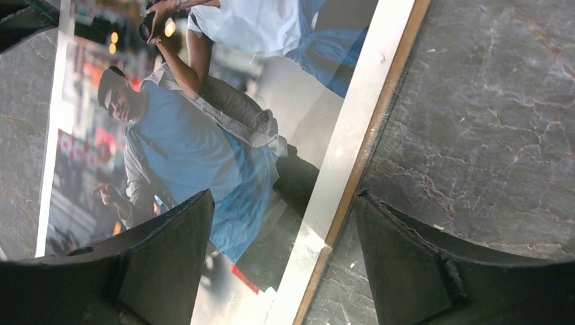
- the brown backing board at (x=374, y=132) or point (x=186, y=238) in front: Point (x=186, y=238).
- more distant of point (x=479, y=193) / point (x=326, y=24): Point (x=326, y=24).
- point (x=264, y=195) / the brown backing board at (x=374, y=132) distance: 7.5 centimeters.
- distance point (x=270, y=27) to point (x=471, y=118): 11.5 centimeters.
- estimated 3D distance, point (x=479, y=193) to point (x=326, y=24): 11.0 centimeters.
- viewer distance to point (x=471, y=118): 12.7 centimeters.
